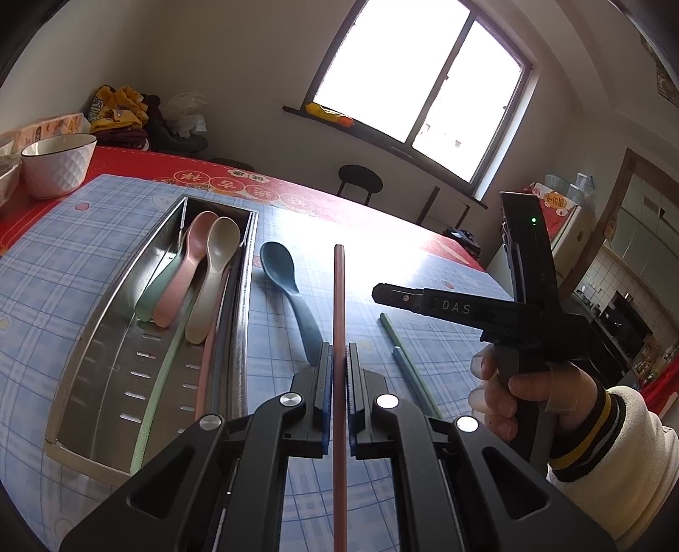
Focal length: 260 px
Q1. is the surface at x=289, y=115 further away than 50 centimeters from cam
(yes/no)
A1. yes

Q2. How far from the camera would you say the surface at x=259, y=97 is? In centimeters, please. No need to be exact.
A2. 97 centimeters

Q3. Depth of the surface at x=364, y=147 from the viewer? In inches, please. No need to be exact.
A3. 50 inches

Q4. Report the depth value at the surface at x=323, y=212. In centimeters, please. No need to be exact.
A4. 50 centimeters

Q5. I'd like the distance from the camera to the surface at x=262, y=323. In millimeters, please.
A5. 210 millimeters

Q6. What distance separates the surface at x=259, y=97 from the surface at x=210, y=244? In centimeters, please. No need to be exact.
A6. 115 centimeters

